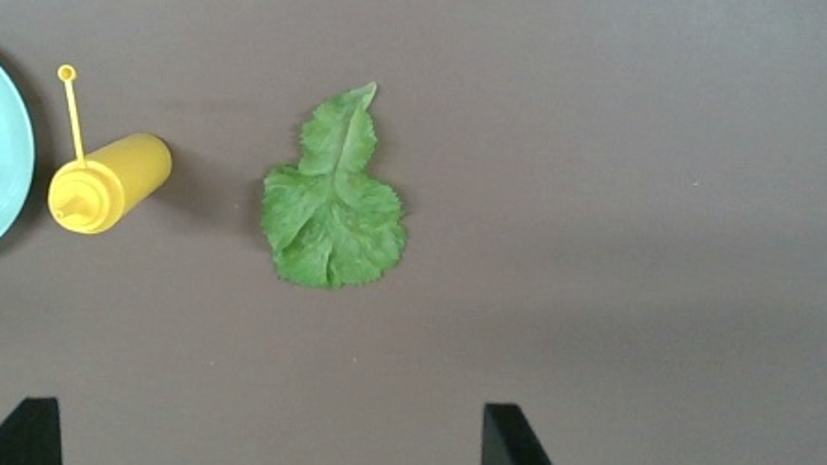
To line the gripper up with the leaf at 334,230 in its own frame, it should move 2 centimetres right and 5 centimetres down.
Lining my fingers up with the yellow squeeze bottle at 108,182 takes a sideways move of 12 centimetres left.
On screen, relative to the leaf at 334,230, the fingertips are lower.
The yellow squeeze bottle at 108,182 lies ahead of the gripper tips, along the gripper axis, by 28 centimetres.
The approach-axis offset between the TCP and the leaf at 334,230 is 42 centimetres.
